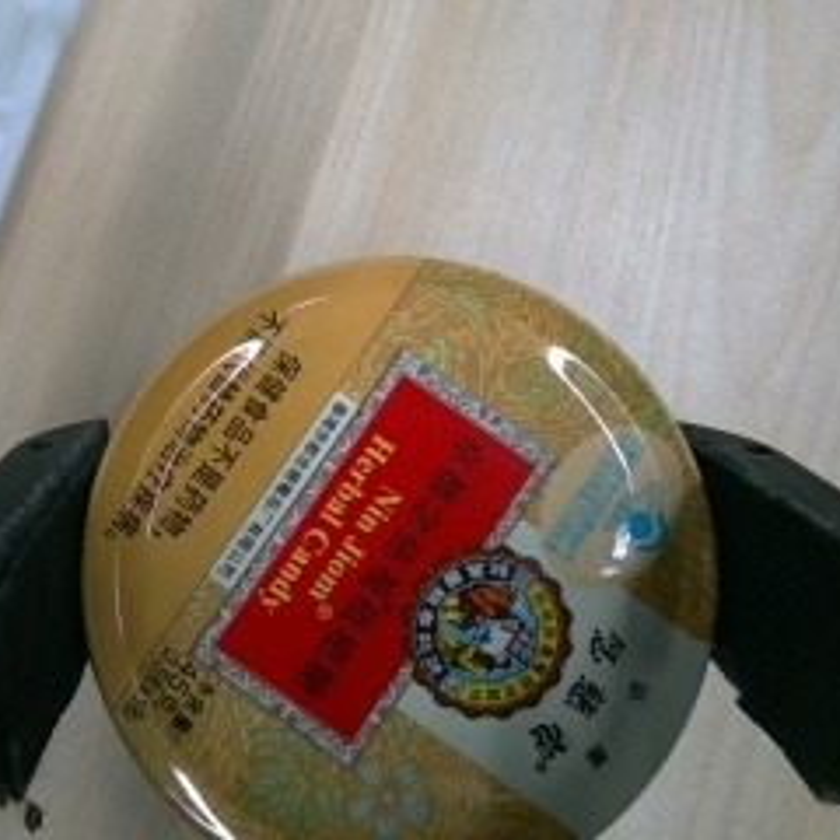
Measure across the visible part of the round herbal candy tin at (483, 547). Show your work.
Physical span ≈ 6.6 cm
Endpoints: (89, 547), (712, 547)
Span in the image = 712 - 89 = 623 px
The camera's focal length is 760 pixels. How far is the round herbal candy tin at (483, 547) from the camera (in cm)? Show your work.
Depth = focal length × physical span / span in the image = 760 × 6.6 / 623 = 8.1 cm
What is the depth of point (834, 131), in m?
0.134
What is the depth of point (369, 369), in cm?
8.0
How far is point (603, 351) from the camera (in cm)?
8.1
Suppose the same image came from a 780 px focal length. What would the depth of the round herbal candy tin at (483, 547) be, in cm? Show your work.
Depth = focal length × physical span / span in the image = 780 × 6.6 / 623 = 8.3 cm
